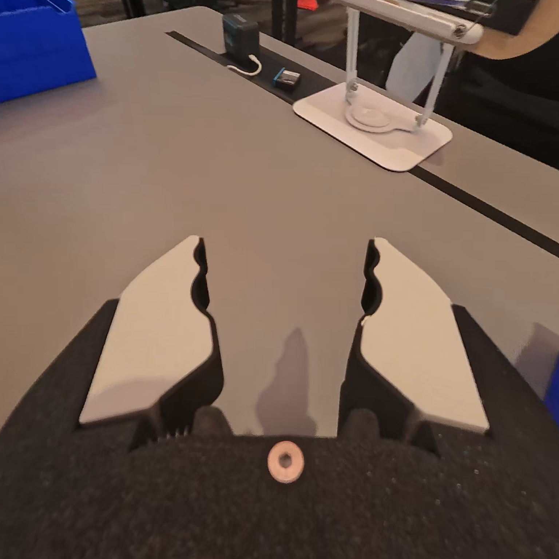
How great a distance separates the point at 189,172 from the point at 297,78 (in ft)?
0.987

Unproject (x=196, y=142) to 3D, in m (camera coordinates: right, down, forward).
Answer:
(-0.118, -0.200, 0.411)

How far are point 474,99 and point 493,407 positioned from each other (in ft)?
4.306

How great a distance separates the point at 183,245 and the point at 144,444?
0.234ft

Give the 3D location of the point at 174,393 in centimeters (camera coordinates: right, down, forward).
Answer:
(-2.2, 2.4, 6.6)

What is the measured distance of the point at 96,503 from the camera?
4.8cm

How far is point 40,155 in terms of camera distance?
1.254 ft

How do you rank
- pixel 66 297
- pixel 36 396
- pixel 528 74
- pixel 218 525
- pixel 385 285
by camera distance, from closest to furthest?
pixel 218 525
pixel 36 396
pixel 385 285
pixel 66 297
pixel 528 74

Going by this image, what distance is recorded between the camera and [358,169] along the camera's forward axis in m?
0.393

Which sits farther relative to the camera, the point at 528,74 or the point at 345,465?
the point at 528,74

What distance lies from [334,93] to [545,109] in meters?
0.861

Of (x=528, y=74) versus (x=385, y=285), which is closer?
(x=385, y=285)

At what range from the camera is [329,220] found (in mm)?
341

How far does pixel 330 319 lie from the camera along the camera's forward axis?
0.276 meters

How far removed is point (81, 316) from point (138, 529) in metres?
0.274

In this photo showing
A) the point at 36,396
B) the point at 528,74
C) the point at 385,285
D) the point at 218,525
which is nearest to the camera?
the point at 218,525

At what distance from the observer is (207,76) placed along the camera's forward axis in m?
0.516

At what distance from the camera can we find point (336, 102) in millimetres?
478

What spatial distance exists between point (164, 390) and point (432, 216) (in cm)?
36.9

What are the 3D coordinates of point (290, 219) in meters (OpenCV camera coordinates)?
(0.015, -0.073, 0.340)

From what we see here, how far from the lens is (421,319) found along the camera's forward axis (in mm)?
83

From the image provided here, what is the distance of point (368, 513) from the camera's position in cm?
4.6

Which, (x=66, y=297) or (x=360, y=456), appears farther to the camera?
(x=66, y=297)
